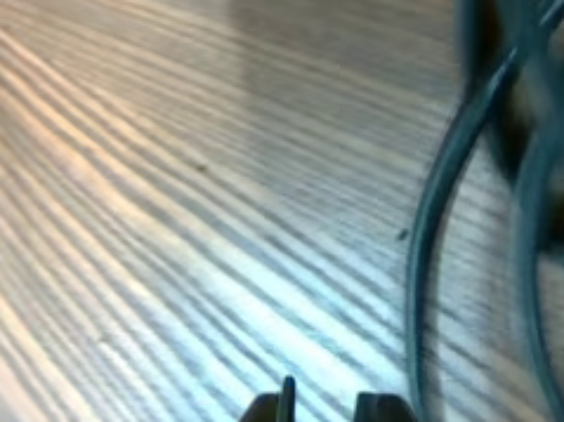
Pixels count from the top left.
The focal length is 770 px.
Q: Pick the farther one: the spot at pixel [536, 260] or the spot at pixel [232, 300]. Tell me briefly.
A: I'd go with the spot at pixel [232, 300].
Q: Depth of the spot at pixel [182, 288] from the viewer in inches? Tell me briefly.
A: 7.8 inches.
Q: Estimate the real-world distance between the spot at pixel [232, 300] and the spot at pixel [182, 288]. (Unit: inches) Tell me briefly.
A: Estimated: 0.7 inches.
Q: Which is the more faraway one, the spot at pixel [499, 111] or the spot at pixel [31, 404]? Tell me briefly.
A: The spot at pixel [31, 404] lies farther out.
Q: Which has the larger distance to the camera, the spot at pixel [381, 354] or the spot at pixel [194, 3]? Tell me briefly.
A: I'd go with the spot at pixel [194, 3].
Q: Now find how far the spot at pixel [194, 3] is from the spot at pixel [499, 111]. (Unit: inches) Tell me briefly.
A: I'd say 3.5 inches.
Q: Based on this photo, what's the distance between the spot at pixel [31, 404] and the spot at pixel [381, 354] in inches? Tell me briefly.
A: That's roughly 5.6 inches.
